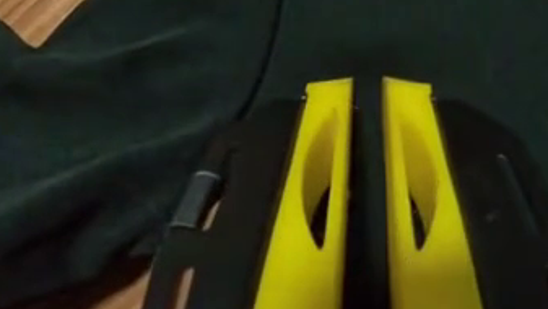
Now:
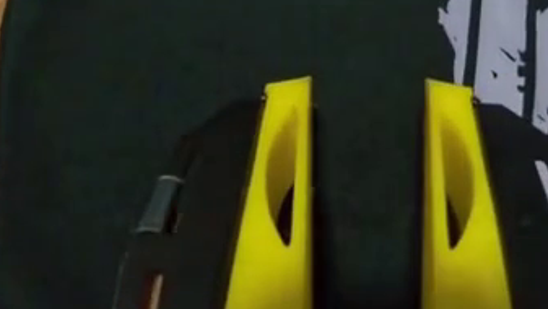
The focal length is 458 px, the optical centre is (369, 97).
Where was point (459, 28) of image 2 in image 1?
out of view
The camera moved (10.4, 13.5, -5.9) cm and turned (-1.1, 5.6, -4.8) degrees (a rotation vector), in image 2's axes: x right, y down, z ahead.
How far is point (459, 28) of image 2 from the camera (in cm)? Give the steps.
In image 1: out of view, so can't triangulate
Depth by eye ≈ 21.6 cm
